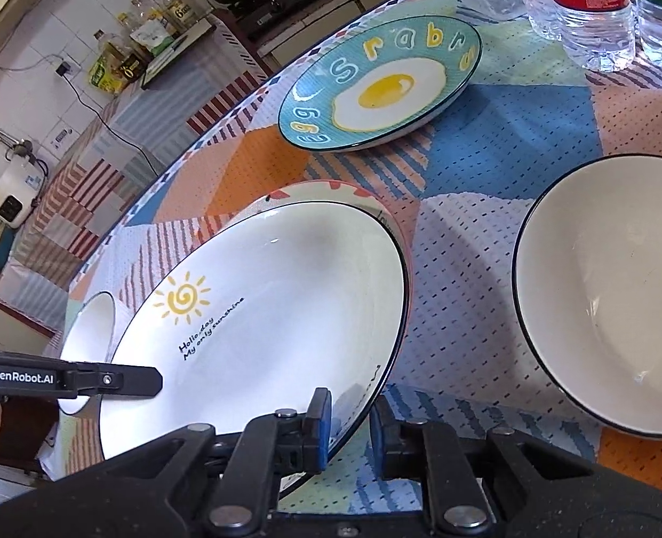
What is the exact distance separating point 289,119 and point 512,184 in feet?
0.705

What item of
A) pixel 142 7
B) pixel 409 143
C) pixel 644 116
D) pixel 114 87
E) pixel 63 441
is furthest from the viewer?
pixel 114 87

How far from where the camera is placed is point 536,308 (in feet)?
0.442

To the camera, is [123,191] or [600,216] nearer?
[600,216]

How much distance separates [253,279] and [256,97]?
360 millimetres

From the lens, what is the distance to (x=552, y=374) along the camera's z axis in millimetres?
115

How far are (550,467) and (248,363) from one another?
0.172 metres

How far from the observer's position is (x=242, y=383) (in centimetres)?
20.6

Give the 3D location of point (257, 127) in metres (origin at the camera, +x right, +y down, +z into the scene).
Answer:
(-0.087, -0.168, 0.445)

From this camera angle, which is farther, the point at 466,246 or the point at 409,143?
the point at 409,143

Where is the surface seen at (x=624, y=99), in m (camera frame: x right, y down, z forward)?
(0.207, -0.130, 0.211)

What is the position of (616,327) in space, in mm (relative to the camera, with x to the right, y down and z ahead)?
(133, 24, 150)

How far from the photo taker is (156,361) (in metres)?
0.226

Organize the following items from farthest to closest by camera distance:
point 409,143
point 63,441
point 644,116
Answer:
point 63,441 → point 409,143 → point 644,116

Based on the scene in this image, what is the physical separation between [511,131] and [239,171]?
0.277 meters

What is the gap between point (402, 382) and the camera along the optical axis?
205mm

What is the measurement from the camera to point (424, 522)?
2.06 inches

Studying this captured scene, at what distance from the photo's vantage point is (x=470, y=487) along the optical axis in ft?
0.197

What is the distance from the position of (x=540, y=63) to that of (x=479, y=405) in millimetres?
278

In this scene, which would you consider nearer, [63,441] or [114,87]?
[63,441]

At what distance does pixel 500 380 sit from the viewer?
177 millimetres

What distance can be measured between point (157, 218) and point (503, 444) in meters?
0.489

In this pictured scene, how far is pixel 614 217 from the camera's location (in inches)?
5.64
